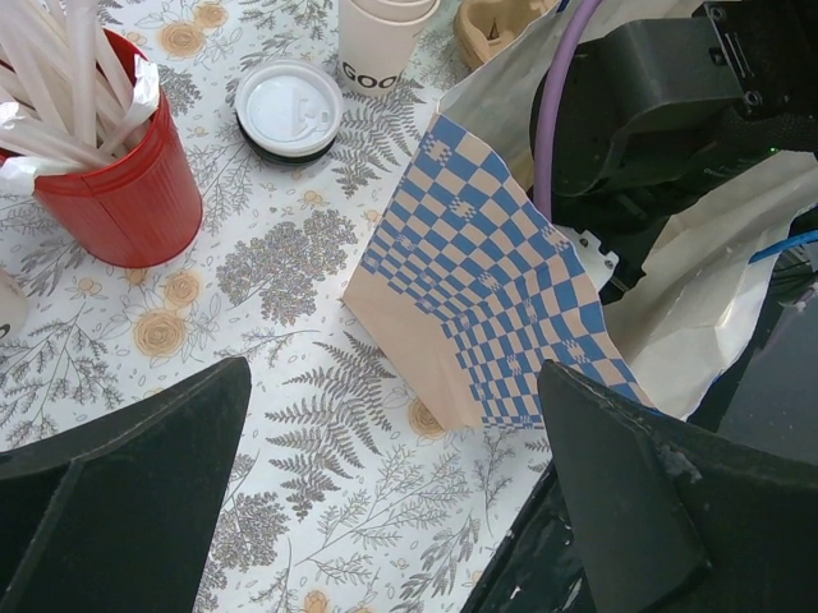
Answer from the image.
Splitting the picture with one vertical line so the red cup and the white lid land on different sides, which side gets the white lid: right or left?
right

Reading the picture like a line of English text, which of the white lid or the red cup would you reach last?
the white lid

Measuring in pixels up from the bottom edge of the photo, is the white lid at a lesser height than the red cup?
no

